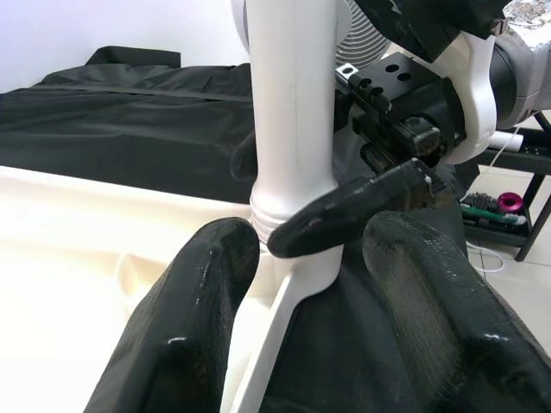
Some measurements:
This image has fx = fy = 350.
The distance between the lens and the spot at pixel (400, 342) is 8 centimeters.
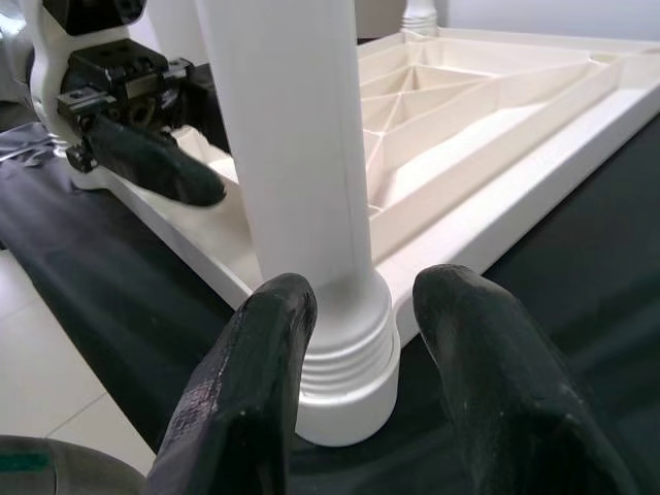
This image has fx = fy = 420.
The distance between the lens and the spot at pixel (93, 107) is 18 centimeters.
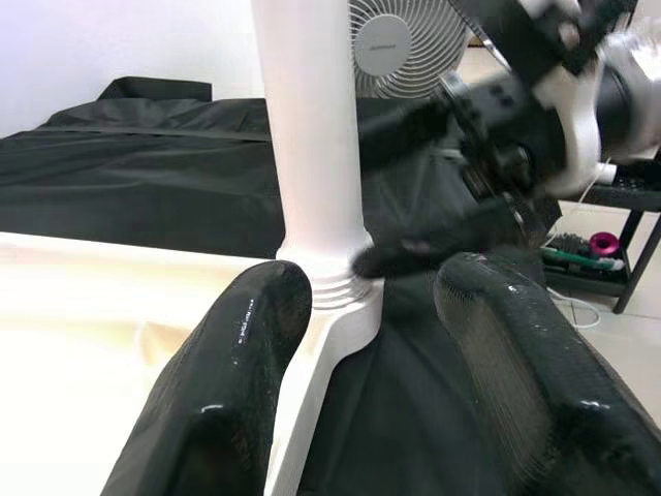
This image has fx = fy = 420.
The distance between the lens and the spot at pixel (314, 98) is 17 centimeters.
